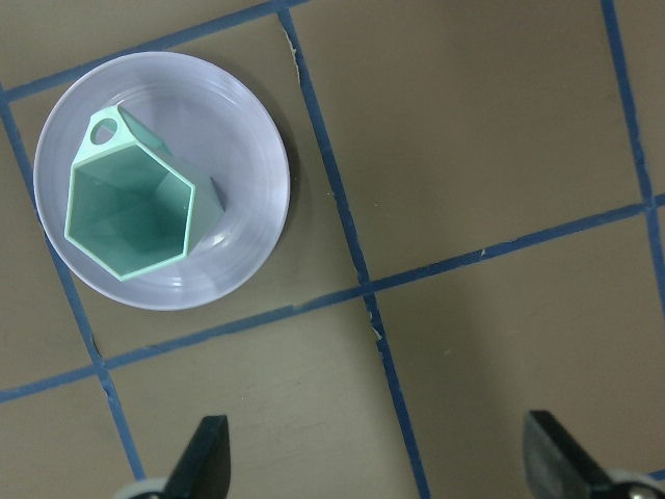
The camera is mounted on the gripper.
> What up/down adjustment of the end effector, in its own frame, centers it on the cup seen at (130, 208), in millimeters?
66 millimeters up.
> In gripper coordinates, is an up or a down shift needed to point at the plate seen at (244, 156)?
Up.
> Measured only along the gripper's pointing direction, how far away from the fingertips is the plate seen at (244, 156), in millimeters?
247 millimeters.
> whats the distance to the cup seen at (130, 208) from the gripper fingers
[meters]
0.284 meters.
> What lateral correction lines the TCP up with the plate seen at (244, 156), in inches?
3.5 inches to the left.
